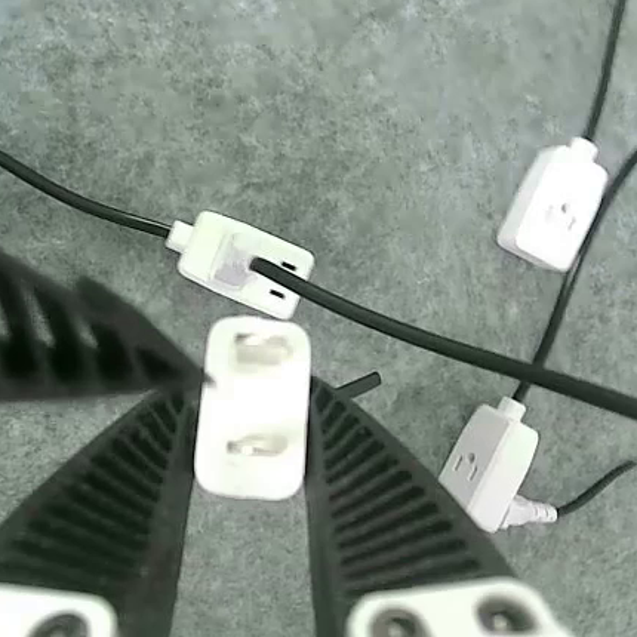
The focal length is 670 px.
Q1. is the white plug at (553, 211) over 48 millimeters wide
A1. no

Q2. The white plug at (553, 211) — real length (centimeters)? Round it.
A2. about 6 centimeters

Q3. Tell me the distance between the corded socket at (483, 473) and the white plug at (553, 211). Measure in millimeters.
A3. about 118 millimeters

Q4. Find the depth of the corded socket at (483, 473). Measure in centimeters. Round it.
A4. about 29 centimeters

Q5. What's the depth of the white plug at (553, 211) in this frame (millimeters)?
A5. about 294 millimeters

